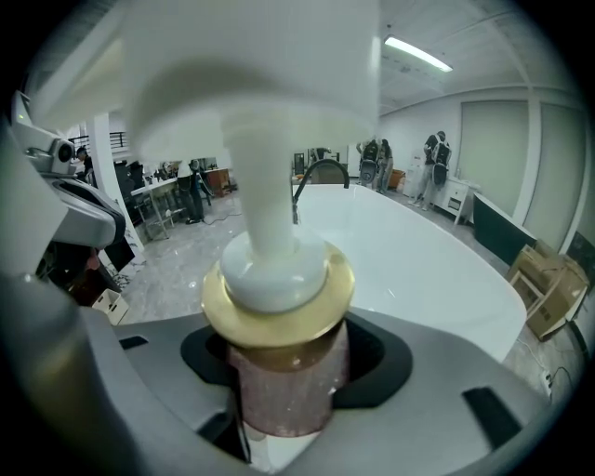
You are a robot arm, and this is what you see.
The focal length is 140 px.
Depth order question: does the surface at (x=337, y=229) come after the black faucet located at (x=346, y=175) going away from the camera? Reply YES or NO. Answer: YES
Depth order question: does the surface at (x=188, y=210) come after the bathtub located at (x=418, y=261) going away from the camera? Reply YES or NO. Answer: YES
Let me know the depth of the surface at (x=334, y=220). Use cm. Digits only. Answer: 138.2
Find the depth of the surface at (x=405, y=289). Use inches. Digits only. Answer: 26.1
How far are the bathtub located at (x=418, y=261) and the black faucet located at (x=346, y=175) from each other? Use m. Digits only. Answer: 0.595
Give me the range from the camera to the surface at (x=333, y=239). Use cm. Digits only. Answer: 131.2
